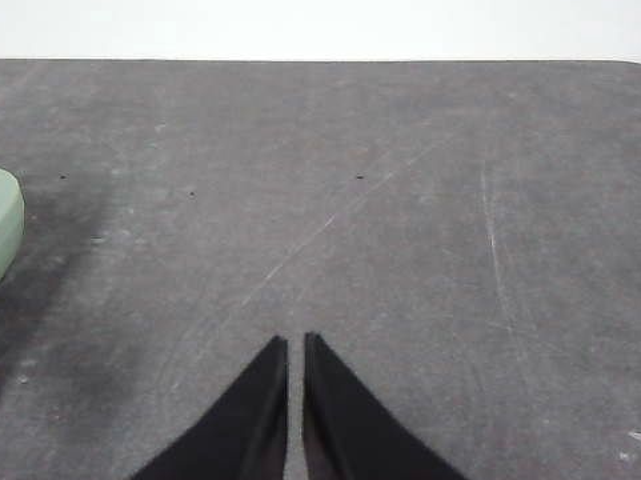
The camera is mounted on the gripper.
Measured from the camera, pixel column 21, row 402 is 27.1 centimetres away.
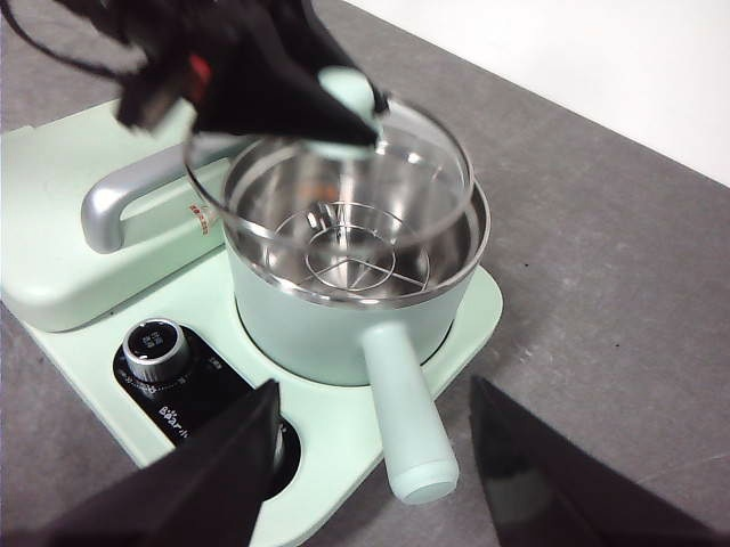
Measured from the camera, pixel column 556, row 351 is 42.1 centimetres away.
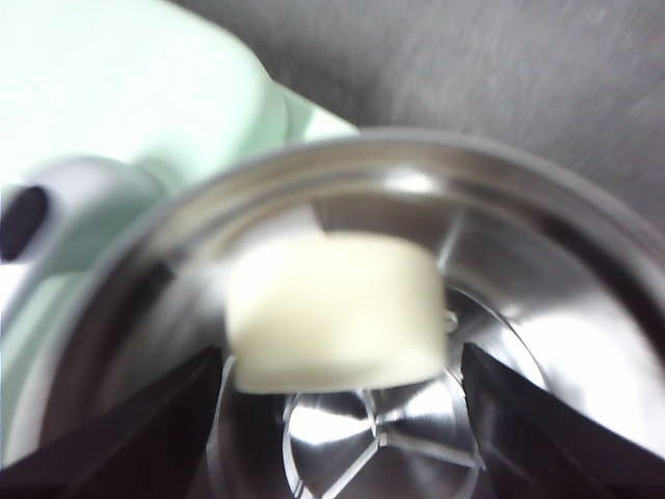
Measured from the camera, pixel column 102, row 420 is 8.4 centimetres away.
